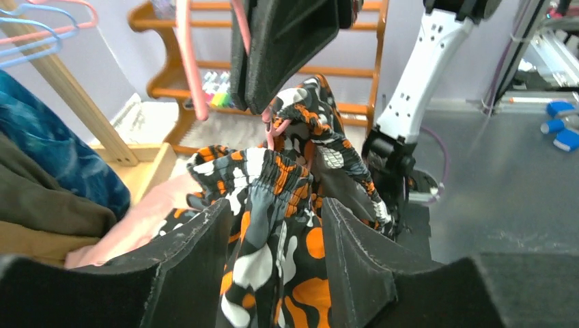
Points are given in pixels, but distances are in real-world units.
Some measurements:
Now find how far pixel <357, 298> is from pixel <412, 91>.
45.3 centimeters.
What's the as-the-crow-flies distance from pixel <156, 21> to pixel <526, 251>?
78.9 centimeters.
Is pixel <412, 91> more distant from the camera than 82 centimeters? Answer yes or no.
No.
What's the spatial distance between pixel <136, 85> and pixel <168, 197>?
58.0 centimeters.
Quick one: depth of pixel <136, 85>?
95.6 centimeters.
